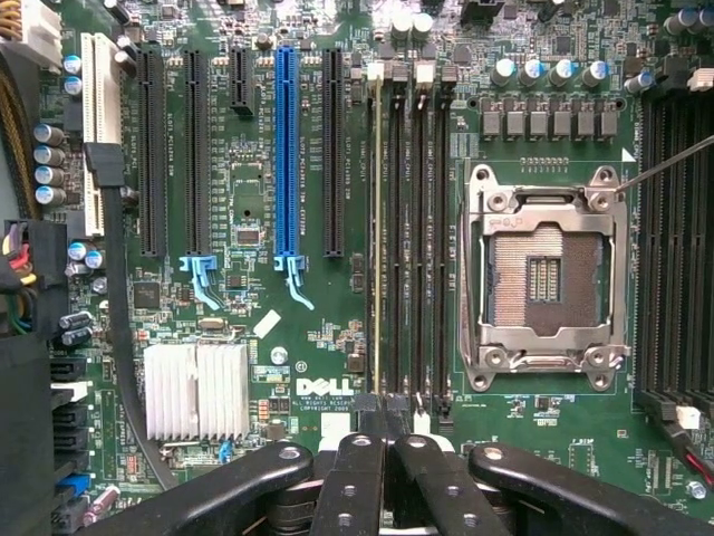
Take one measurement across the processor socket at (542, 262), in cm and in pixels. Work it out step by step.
Physical size ≈ 8.4 cm
Edges: (542, 188), (544, 372)
Apparent size = √((544 - 542)² + (372 - 188)²) = 184 px
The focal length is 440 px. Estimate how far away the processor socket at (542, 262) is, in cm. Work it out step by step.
Depth = focal length · physical size / apparent size = 440 · 8.4 / 184 = 20.1 cm
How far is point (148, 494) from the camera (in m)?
0.21
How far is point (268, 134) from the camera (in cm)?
20.2
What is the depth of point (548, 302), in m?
0.20
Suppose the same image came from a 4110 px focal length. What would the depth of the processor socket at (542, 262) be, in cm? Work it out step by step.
Depth = focal length · physical size / apparent size = 4110 · 8.4 / 184 = 187.6 cm
